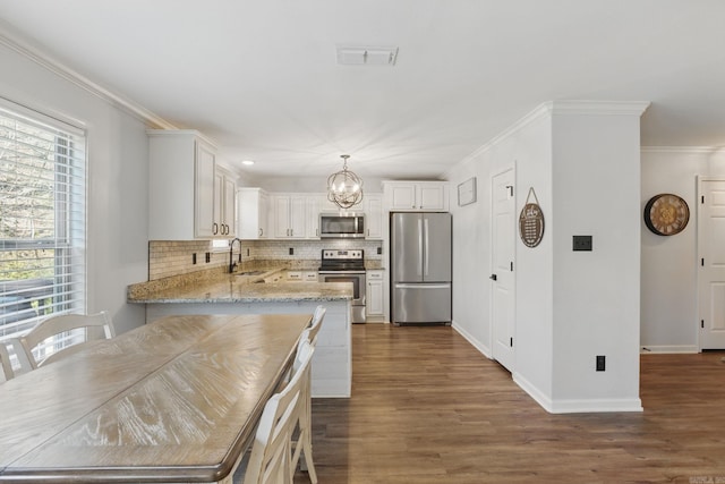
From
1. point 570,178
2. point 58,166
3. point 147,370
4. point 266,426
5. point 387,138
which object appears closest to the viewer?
point 266,426

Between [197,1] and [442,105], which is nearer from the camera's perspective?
[197,1]

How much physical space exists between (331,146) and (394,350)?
2444 mm

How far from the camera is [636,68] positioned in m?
2.16

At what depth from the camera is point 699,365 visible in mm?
3676

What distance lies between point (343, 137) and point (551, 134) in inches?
72.8

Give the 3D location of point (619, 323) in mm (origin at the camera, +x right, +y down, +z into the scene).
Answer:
(1978, 629, 2758)

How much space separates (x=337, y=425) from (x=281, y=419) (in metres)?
1.79

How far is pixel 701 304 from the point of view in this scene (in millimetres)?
4070

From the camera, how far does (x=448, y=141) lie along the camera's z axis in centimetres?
374

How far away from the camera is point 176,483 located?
75 centimetres

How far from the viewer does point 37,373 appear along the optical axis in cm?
132

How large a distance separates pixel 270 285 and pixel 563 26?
2.98 m

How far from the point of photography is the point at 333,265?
19.5ft

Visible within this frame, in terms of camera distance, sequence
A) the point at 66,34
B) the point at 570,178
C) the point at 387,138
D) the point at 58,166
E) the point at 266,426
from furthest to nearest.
the point at 387,138 > the point at 570,178 > the point at 58,166 > the point at 66,34 > the point at 266,426

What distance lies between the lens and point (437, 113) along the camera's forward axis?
9.59 ft

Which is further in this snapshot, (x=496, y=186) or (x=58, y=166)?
(x=496, y=186)

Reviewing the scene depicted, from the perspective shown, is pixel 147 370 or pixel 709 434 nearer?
pixel 147 370

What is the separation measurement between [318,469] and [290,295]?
4.21 feet

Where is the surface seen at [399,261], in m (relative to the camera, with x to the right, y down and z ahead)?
(0.55, 0.29, 5.38)

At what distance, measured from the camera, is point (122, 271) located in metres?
2.74

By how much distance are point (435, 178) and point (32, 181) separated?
5.02 meters

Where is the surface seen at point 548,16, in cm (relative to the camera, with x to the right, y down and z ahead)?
(86, -104, 165)
